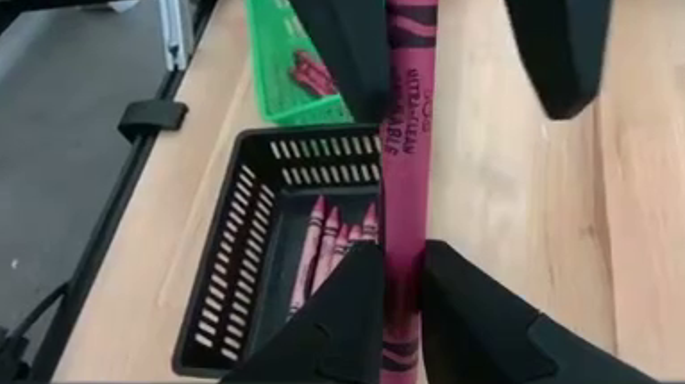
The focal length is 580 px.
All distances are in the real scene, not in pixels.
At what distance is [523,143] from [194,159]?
24.4cm

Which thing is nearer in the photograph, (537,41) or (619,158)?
(537,41)

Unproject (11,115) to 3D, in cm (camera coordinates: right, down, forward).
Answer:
(-110.3, -25.8, 192.6)

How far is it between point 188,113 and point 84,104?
1.55 metres

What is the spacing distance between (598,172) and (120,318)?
1.046 ft

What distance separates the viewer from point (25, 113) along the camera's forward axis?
1.91 metres

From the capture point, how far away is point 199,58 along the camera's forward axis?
0.52m

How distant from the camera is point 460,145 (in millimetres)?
390

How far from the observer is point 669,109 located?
362 mm

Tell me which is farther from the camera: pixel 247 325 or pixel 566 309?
pixel 247 325

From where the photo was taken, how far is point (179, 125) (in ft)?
1.55

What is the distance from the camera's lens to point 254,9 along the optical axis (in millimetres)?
442

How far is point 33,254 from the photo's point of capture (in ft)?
5.08

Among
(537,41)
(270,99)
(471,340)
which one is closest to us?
(471,340)

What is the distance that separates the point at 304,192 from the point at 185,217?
93 mm

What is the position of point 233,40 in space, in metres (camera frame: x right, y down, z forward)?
(-0.098, -0.137, 0.519)

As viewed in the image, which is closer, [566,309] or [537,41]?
[537,41]

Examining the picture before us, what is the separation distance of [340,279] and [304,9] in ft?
0.14

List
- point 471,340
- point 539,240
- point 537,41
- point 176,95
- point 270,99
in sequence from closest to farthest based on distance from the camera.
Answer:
point 471,340
point 537,41
point 539,240
point 270,99
point 176,95

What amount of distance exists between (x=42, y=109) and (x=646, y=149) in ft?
6.42

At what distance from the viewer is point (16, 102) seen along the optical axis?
1959mm

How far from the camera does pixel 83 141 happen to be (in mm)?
1748

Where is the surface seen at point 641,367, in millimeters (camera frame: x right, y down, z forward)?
(148, 87, 289)
